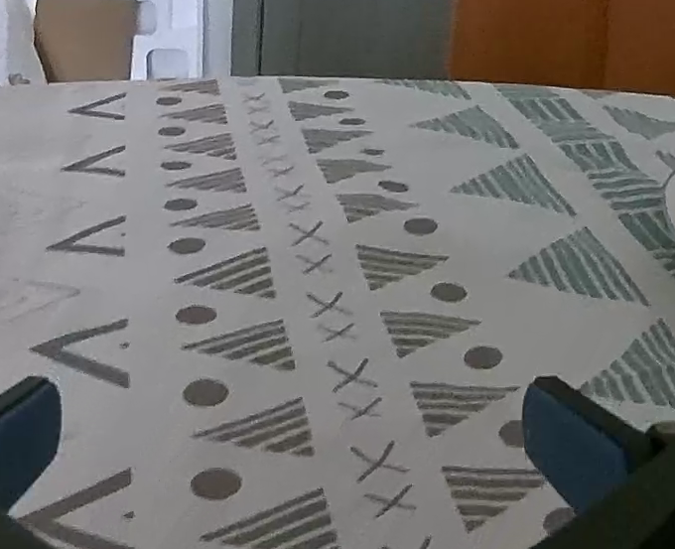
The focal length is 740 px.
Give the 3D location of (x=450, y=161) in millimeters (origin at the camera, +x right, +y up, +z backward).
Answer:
(75, 74, -481)

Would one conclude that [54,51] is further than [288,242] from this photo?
Yes

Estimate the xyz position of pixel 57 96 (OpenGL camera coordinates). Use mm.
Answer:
(-213, 133, -523)

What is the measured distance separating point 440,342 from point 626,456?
24.3 centimetres

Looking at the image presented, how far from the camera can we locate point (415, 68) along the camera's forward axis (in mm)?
1868

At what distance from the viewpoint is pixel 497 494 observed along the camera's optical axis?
0.908ft

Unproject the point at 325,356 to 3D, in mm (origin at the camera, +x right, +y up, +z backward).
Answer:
(-5, -37, -331)

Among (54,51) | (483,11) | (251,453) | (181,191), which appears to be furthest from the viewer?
(54,51)

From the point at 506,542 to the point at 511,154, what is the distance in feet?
1.008

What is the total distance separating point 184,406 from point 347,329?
8.8cm

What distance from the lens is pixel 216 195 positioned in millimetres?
425

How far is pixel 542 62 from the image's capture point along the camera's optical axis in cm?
81.4

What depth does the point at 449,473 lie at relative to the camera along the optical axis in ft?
0.931

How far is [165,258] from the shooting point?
1.212ft

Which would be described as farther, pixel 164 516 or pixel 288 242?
pixel 288 242

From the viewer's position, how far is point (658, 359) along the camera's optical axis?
0.342m

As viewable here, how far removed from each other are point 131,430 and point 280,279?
11.6 centimetres

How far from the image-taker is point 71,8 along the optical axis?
5.166 feet

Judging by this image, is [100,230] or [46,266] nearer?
[46,266]

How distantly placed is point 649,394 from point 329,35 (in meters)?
1.600

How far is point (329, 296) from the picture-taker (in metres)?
0.364

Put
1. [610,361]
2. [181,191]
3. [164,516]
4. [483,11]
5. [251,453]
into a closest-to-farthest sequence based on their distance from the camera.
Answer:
[164,516] → [251,453] → [610,361] → [181,191] → [483,11]

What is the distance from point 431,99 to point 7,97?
13.05 inches
